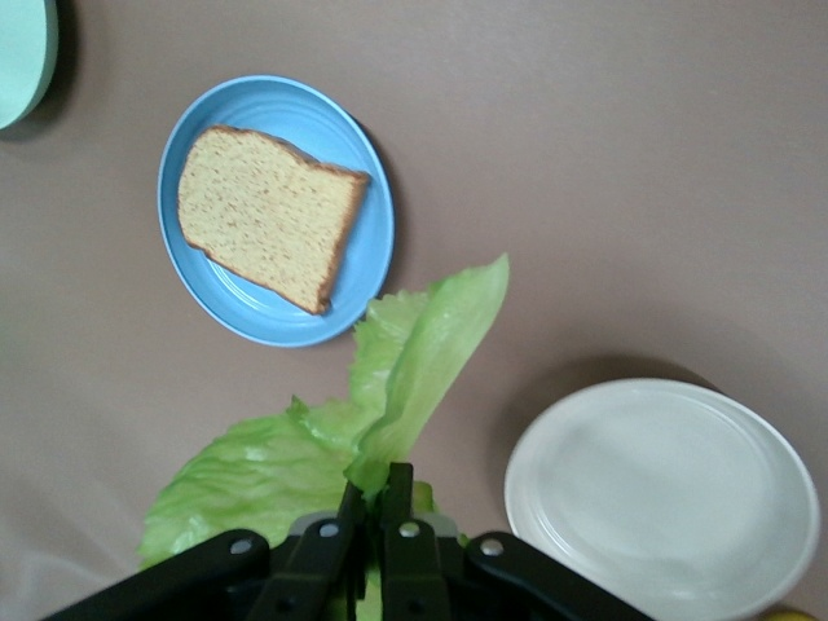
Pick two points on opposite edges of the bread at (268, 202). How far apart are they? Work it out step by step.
True span ≈ 11.1 cm
Edges: (239, 276), (292, 144)
Span in pixels = √((292 - 239)² + (276 - 144)²) = 142 px
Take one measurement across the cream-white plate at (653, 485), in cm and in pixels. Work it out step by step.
True span ≈ 19.5 cm
Edges: (539, 416), (801, 574)
Span in pixels = √((801 - 539)² + (574 - 416)²) = 306 px
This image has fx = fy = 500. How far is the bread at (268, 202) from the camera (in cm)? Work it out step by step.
Depth = focal length × true span / span in pixels = 500 × 11.1 / 142 = 39.1 cm
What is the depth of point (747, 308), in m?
0.317
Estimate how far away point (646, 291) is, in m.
0.332
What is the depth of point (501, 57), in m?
0.319
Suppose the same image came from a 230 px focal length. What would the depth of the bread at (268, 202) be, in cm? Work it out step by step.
Depth = focal length × true span / span in pixels = 230 × 11.1 / 142 = 18.0 cm
